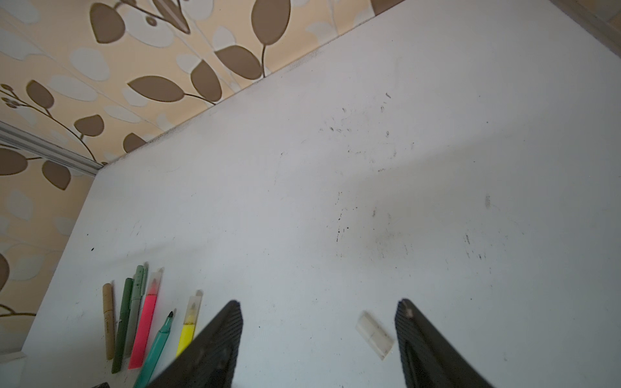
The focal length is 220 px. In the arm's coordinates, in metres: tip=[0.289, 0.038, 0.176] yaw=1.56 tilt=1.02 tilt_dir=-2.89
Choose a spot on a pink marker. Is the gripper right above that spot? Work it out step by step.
Pink marker: pixel (136, 359)
Going straight down, the gripper lands at: (378, 314)
Gap right in the picture ≈ -0.362 m
Gap up in the picture ≈ -0.052 m
Picture right, in the arm's axes = (cos(yaw), sin(yaw)) = (cos(1.56), sin(1.56)) = (0.011, 1.000)
Picture up, in the arm's axes = (-sin(yaw), cos(yaw)) = (-1.000, 0.011)
Move = gap right · picture right + gap up · picture up = -0.362 · (0.011, 1.000) + (-0.052) · (-1.000, 0.011) = (0.048, -0.363) m
New position = tip + move = (0.289, 0.038) + (0.048, -0.363) = (0.337, -0.325) m
Length of the move = √(0.048² + (-0.363)²) = 0.366 m
Lined up (within 0.02 m)? 0.366 ≥ 0.02, so no
